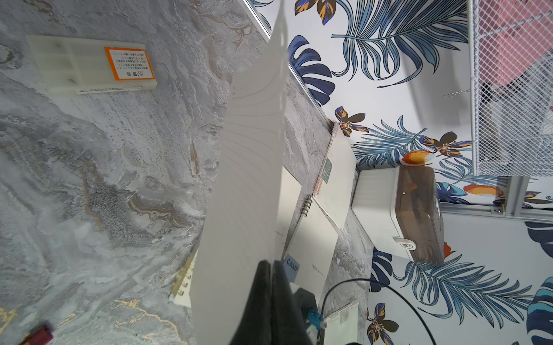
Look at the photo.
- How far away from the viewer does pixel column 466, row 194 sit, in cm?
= 69.5
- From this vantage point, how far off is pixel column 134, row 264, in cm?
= 23.0
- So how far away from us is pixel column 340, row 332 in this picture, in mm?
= 568
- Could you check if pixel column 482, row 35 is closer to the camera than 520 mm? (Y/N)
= Y
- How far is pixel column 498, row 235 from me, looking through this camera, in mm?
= 655
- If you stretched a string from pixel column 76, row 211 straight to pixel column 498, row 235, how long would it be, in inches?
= 42.8
